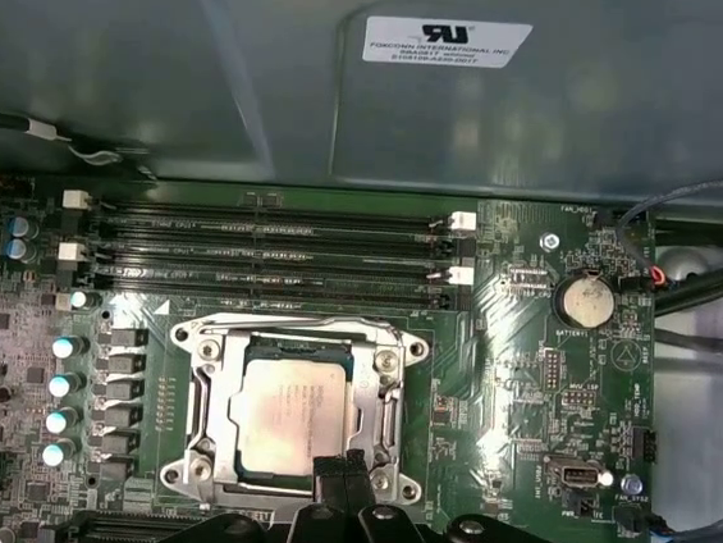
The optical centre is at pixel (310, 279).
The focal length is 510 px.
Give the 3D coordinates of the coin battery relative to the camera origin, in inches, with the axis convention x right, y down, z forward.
(4.2, 0.3, 7.8)
